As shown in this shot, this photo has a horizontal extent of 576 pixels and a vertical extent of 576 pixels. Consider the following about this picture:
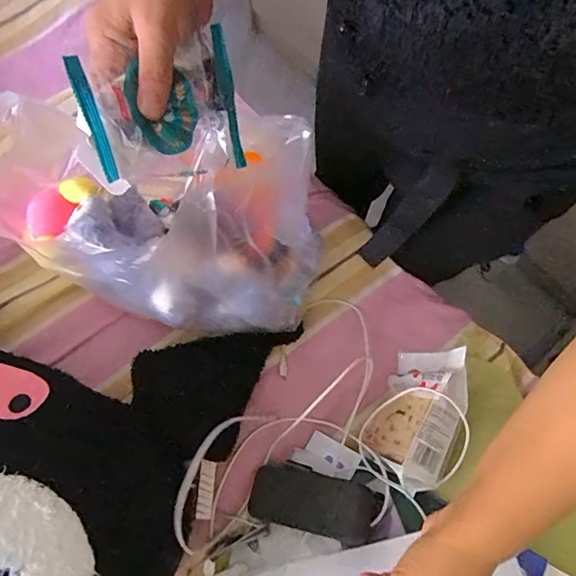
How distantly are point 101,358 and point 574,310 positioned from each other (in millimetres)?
1069

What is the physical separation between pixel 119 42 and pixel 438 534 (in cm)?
40.5

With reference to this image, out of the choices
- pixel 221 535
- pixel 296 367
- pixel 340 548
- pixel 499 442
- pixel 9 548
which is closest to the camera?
pixel 499 442

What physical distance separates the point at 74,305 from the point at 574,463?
639mm

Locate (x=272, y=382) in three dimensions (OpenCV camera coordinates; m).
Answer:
(-0.021, 0.130, 0.647)

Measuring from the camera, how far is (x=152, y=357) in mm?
603

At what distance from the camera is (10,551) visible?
1.317 ft

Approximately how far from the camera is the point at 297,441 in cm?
64.1

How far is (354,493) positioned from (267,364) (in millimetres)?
197

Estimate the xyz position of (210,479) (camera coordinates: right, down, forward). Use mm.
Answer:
(-101, 249, 610)

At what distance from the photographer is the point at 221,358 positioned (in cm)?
63.4

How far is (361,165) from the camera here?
808 mm

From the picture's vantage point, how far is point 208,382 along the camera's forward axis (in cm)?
62.2

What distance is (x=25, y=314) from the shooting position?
0.67 meters

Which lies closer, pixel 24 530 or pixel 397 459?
pixel 24 530

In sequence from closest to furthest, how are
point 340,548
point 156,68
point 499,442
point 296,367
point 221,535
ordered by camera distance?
point 156,68
point 499,442
point 340,548
point 221,535
point 296,367

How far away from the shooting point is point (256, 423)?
639 millimetres

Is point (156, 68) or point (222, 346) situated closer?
point (156, 68)

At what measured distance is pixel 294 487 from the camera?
0.61 m

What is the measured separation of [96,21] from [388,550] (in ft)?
1.80

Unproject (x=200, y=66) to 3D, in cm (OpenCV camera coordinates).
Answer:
(-6.4, -16.4, 34.7)

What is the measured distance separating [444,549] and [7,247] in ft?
2.24

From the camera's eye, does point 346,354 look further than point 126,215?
Yes
